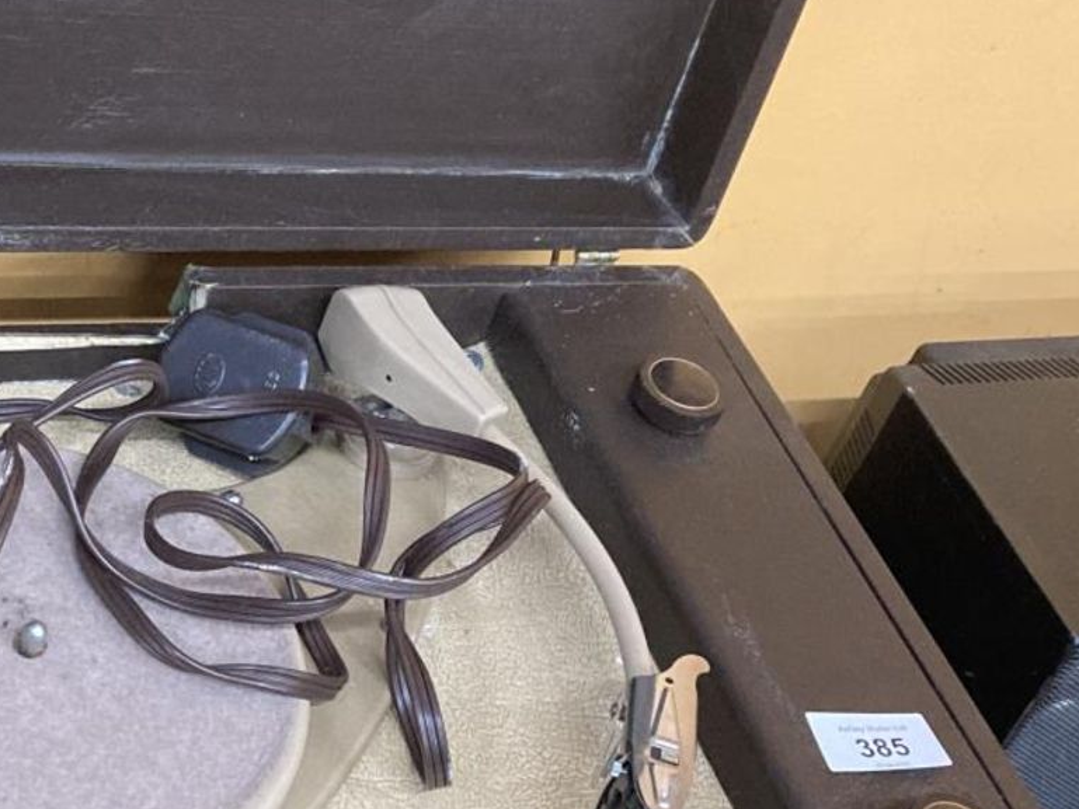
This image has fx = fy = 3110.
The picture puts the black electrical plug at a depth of 916mm.
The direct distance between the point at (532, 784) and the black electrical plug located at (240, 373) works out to 151mm.
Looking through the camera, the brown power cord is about 856mm away.
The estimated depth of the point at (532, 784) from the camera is 855mm.
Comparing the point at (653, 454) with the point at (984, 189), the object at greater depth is the point at (984, 189).
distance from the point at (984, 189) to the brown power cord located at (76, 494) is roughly 440mm
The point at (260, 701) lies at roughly 831mm from the camera.
